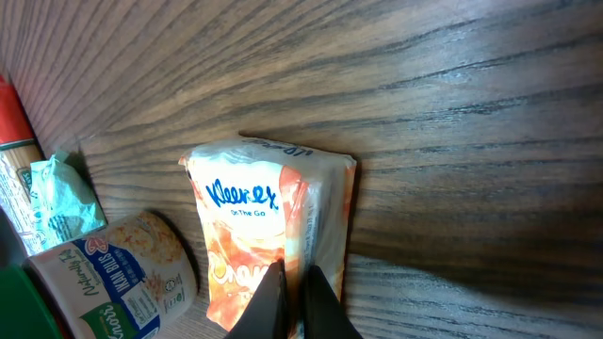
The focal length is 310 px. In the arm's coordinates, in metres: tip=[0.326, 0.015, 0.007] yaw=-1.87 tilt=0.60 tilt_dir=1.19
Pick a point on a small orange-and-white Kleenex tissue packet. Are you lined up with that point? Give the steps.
Small orange-and-white Kleenex tissue packet: at (254, 217)
Going straight down, the gripper lands at: (325, 252)
Gap right in the picture ≈ -0.016 m
Gap up in the picture ≈ 0.018 m
Picture right, in the arm's axes = (cos(yaw), sin(yaw)) = (cos(-1.87), sin(-1.87)) = (-0.295, -0.956)
Picture up, in the arm's axes = (-sin(yaw), cos(yaw)) = (0.956, -0.295)
Move = gap right × picture right + gap up × picture up = -0.016 × (-0.295, -0.956) + 0.018 × (0.956, -0.295) = (0.022, 0.010) m
Goal = tip + move = (0.326, 0.015) + (0.022, 0.010) = (0.348, 0.025) m
Distance to move = √(0.022² + 0.010²) = 0.024 m
Lined up (within 0.02 m)? 0.024 ≥ 0.02, so no
